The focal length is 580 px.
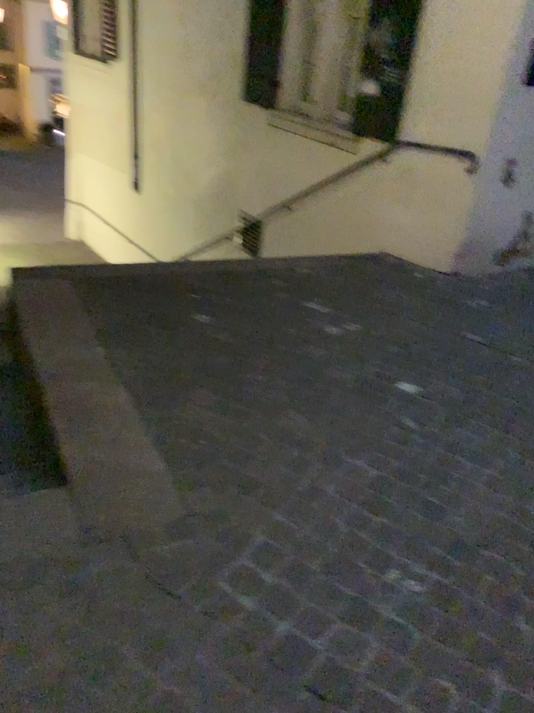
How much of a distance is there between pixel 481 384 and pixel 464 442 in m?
0.56

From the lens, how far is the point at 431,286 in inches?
162

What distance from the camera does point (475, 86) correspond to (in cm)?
394

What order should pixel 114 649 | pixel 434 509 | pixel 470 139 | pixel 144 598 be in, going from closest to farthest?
1. pixel 114 649
2. pixel 144 598
3. pixel 434 509
4. pixel 470 139

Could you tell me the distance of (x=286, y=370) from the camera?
2.81 meters

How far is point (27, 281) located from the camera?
140 inches

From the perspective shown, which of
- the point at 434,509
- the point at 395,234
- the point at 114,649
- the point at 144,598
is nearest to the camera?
the point at 114,649

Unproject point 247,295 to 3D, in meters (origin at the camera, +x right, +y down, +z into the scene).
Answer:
(-0.12, -0.34, 3.70)

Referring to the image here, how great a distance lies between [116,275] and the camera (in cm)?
380

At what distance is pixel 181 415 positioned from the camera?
7.82 ft

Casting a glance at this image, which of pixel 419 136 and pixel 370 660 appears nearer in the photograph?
pixel 370 660

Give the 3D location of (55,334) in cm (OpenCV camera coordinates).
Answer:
(-106, -7, 295)

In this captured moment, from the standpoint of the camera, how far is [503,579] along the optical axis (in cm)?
177

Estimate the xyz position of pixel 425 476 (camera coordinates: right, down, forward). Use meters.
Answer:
(0.59, 0.47, 2.17)

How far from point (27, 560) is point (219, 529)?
557mm

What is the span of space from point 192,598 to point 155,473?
558mm

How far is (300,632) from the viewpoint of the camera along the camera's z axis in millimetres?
1513

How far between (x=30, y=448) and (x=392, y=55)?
12.4 ft

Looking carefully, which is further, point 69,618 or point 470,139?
point 470,139

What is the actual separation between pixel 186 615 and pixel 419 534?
800 mm

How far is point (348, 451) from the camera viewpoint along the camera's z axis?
226cm

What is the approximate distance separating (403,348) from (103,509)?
187 centimetres

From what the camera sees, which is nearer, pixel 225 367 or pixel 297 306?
pixel 225 367
